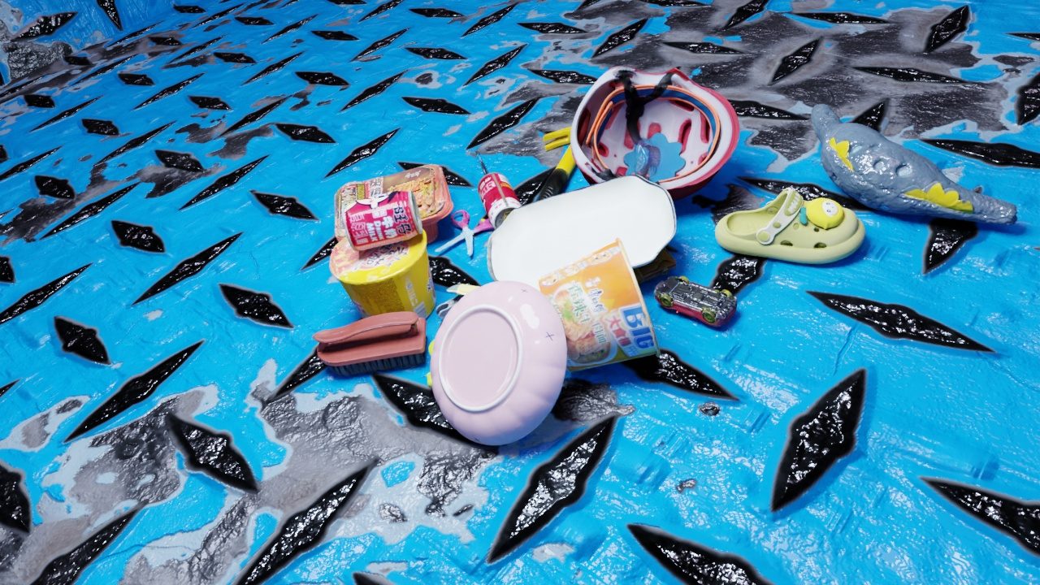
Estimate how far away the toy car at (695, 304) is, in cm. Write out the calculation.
Edges: (655, 288), (734, 313)
True size across the line of sight ~ 10.5 cm
Apparent size = sqrt((734 - 655)**2 + (313 - 288)**2) = 83 px
Focal length ~ 750 px
Distance from the camera = focal length * true size / apparent size = 750 * 10.5 / 83 = 94.9 cm
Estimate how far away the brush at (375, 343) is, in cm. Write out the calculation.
Edges: (316, 351), (425, 334)
True size across the line of sight ~ 14.5 cm
Apparent size = sqrt((425 - 316)**2 + (351 - 334)**2) = 110 px
Distance from the camera = focal length * true size / apparent size = 750 * 14.5 / 110 = 98.9 cm
